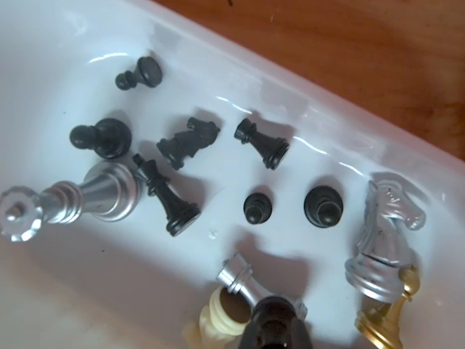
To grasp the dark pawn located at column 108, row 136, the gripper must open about 1.8 cm.
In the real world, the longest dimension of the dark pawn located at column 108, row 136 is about 2.8 cm.
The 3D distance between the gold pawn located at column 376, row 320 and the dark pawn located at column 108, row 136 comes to 16.5 cm.
